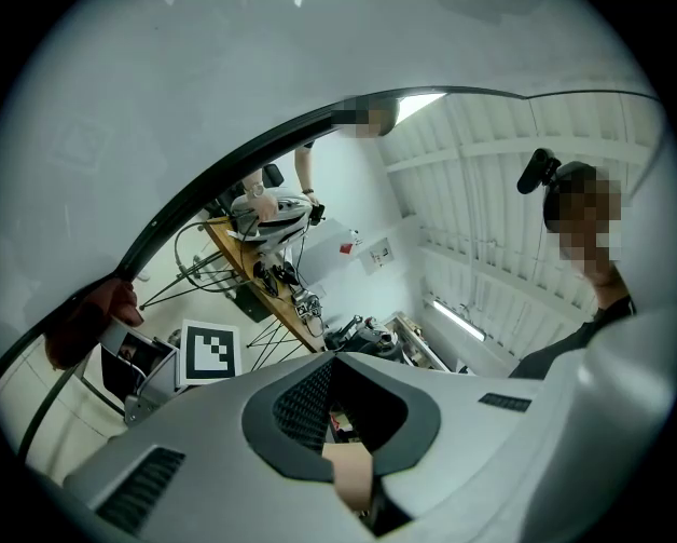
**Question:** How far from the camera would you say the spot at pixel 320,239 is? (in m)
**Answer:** 2.11 meters.

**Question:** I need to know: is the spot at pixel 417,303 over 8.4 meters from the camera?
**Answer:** No.

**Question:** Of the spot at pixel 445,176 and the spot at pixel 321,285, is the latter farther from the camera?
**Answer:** Yes.

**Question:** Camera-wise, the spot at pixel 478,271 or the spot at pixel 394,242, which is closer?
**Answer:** The spot at pixel 478,271.

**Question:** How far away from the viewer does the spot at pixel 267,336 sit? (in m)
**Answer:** 1.84 meters.

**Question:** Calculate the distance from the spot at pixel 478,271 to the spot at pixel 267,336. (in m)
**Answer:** 2.92 meters.

